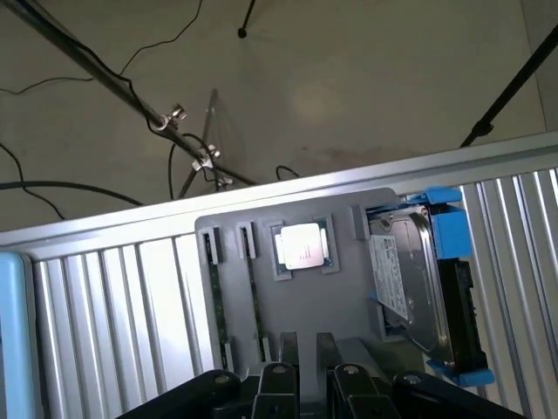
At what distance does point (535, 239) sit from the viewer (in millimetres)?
354

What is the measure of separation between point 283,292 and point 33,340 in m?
0.24

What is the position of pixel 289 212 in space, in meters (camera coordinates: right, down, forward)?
(0.012, -0.001, 0.348)

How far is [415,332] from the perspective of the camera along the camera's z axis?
9.31 inches

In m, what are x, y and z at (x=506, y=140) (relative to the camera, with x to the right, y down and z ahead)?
(0.243, -0.077, 0.361)

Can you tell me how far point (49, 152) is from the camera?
48.76 inches

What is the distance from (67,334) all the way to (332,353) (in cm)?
33.2

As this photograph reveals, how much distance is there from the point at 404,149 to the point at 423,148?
0.07 metres

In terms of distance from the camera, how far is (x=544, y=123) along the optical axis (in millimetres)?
1215

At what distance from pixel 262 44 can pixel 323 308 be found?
1.17m

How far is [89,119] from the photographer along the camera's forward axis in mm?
1247

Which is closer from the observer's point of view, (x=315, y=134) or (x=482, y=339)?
(x=482, y=339)

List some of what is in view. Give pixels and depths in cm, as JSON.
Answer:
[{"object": "cabled floor", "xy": [349, 87], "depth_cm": 125.0}, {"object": "grey parts tray", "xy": [340, 305], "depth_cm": 34.3}, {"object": "ram", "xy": [255, 301], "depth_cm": 34.2}, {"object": "slatted table", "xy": [105, 305], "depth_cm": 35.0}, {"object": "hard drive", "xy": [410, 289], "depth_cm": 23.4}, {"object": "processor", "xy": [301, 247], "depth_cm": 33.4}]

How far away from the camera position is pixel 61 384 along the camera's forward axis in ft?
1.13

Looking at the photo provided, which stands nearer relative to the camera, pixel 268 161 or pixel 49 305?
pixel 49 305

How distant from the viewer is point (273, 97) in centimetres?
124.6

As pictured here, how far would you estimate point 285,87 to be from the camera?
1249 mm
